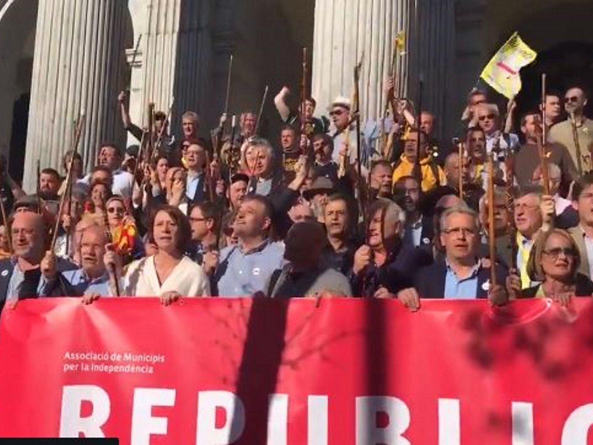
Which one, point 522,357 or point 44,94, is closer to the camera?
point 522,357

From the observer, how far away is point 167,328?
18.8ft

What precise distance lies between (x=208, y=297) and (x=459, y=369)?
4.64 feet

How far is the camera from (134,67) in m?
17.1

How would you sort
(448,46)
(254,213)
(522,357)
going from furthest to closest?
(448,46), (254,213), (522,357)

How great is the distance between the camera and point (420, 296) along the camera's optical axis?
19.6ft

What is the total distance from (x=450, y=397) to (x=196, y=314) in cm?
145

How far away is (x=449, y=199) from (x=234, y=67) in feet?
33.4

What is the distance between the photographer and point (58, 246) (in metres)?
8.83

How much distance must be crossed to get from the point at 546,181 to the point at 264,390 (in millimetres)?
2453

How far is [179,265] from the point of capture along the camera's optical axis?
243 inches

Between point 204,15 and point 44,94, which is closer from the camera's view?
point 44,94

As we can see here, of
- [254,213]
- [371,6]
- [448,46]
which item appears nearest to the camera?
[254,213]

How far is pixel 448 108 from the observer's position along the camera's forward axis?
1449 cm

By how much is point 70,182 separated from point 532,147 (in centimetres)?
395

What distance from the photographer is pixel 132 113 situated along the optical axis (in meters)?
16.6

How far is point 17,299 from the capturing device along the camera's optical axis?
625cm

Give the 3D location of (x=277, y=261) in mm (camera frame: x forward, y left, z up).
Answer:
(6456, 114, -236)

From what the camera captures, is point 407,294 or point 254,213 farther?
point 254,213

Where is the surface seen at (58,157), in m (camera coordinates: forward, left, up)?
(13.20, 2.97, 0.81)

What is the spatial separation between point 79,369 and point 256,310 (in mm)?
1073

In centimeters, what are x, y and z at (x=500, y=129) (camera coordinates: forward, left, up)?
(1045, -200, 91)

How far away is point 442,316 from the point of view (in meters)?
5.31
